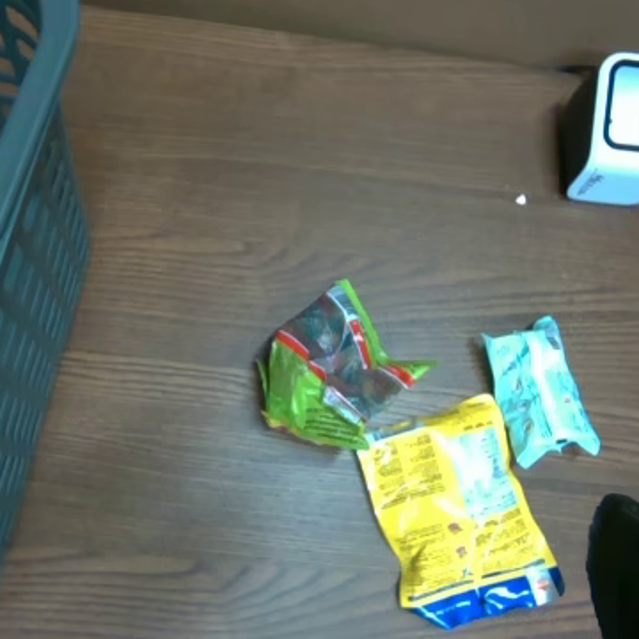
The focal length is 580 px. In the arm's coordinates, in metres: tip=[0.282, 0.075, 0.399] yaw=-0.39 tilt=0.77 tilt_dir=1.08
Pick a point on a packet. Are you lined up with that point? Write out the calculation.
Packet: pixel (462, 533)
Where the gripper would land if lowered straight down: (224, 505)
Gap right in the picture ~ 0.197 m
Gap up in the picture ~ -0.019 m
Picture right, in the arm's axes = (cos(yaw), sin(yaw)) = (cos(-0.39), sin(-0.39)) = (0.925, -0.380)
Picture up, in the arm's axes = (-sin(yaw), cos(yaw)) = (0.380, 0.925)
Move = gap right * picture right + gap up * picture up = 0.197 * (0.925, -0.380) + (-0.019) * (0.380, 0.925) = (0.175, -0.092) m
Target = tip + move = (0.282, 0.075) + (0.175, -0.092) = (0.457, -0.017) m
Length of the move = sqrt(0.175**2 + (-0.092)**2) = 0.198 m
Lined up (within 0.02 m)? 0.198 >= 0.02, so no
